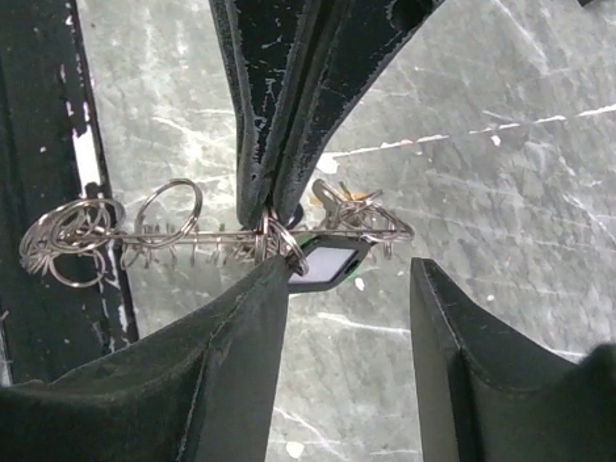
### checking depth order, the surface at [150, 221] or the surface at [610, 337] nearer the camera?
The surface at [150, 221]

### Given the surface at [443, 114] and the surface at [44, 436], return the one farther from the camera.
The surface at [443, 114]

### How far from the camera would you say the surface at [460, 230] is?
0.382 m

